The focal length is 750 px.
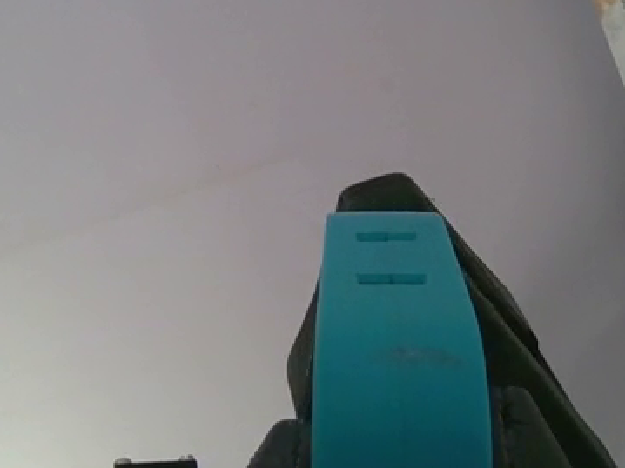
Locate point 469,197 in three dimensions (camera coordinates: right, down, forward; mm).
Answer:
(152, -36, 718)

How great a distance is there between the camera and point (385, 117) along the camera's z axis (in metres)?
0.710

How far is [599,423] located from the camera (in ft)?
2.422

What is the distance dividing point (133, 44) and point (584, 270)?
1.591 ft

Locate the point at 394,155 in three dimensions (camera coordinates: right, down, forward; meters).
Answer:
(0.079, -0.076, 0.712)

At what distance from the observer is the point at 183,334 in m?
0.711

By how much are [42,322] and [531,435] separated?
2.241 ft

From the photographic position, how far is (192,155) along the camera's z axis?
0.702m

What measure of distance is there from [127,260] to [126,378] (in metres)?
0.110

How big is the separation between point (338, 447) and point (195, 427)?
2.197ft

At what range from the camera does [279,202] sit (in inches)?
27.90

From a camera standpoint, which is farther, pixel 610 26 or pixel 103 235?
pixel 103 235

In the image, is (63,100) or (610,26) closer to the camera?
(610,26)

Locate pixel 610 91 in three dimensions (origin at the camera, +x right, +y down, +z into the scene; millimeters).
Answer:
(295, -141, 719)

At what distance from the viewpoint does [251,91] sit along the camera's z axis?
0.702 metres

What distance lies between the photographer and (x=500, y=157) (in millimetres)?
717

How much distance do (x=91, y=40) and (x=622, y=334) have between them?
58.5 cm

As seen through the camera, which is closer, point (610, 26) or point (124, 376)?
point (610, 26)

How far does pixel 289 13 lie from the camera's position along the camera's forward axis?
0.700 m

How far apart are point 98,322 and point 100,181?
13.1cm

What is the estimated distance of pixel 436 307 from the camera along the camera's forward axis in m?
0.084
